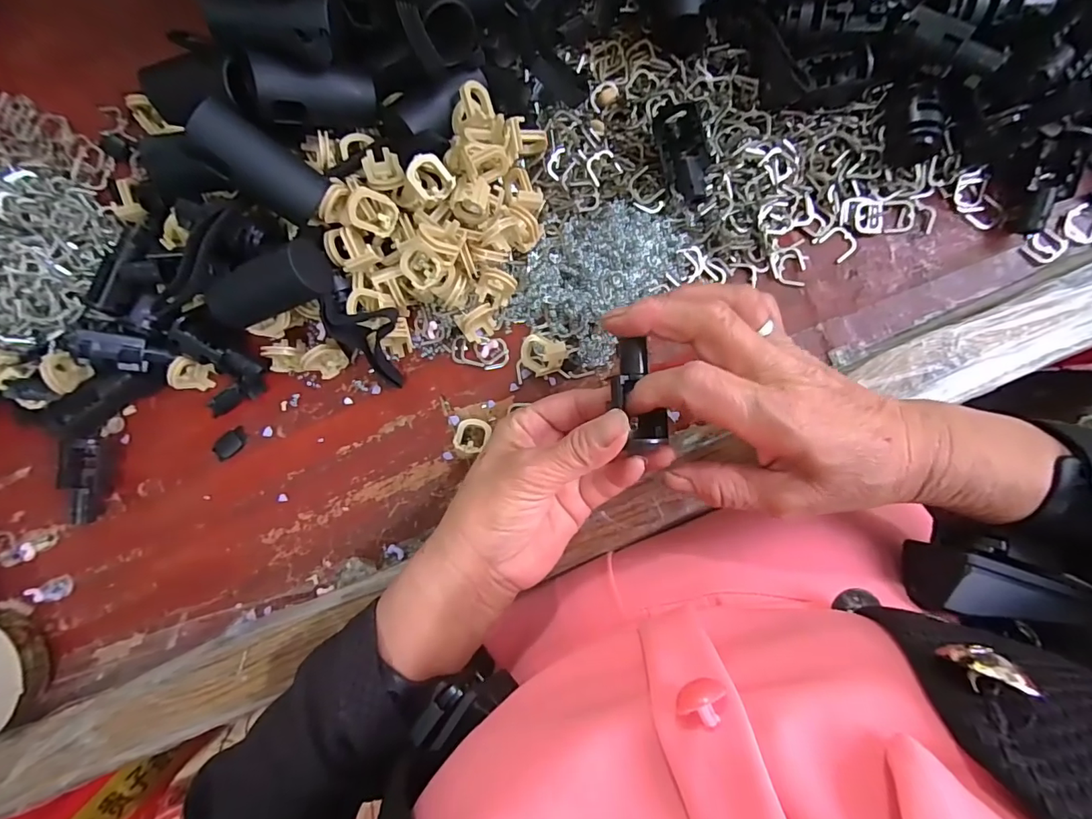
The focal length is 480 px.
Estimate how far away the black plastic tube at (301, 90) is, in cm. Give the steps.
Opposite edges: (225, 79), (378, 109)
Real size: about 8.4 cm
Apparent size = sqrt((378 - 225)^2 + (109 - 79)^2) = 156 px
Distance = focal length * real size / apparent size = 480 * 8.4 / 156 = 25.8 cm
